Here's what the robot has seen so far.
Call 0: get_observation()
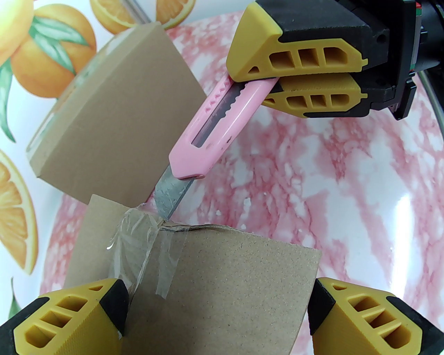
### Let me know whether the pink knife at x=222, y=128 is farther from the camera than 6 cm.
yes

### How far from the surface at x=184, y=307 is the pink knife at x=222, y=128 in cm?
7.8

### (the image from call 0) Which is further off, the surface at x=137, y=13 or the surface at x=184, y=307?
surface at x=137, y=13

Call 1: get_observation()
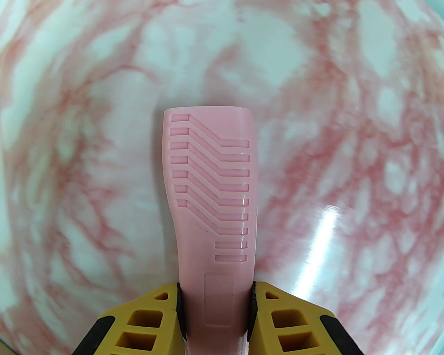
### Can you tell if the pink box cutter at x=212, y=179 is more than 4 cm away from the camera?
yes

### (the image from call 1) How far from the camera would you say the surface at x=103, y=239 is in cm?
9.3

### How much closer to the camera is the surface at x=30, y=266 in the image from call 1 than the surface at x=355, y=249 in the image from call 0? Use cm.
11.1

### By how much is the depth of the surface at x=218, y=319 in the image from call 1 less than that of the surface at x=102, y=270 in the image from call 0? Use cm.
2.8

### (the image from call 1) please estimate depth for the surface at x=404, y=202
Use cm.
10.0

